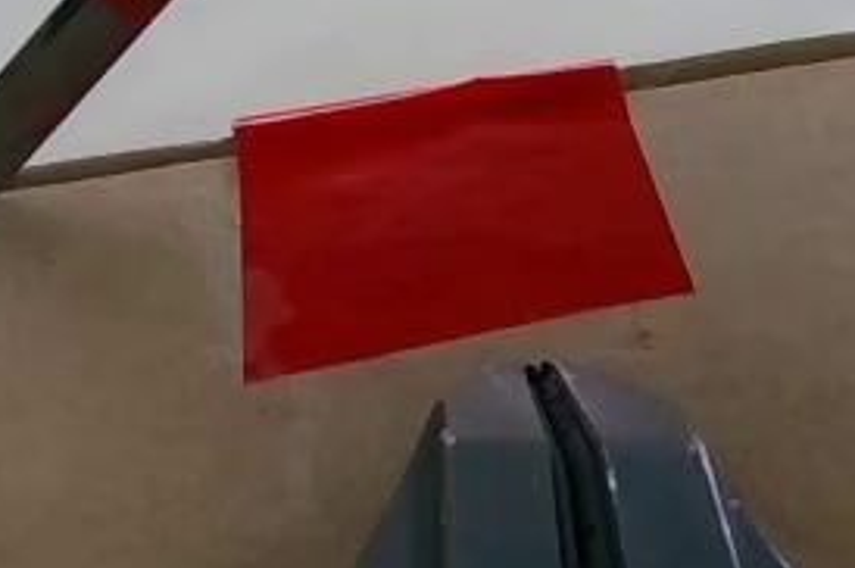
9cm wide hole, the tape seen at [447, 216] pass or not
Yes.
distance camera the tape seen at [447, 216]
Report lengths in centimetres. Answer in a sentence.
The tape seen at [447, 216] sits 12.9cm from the camera.
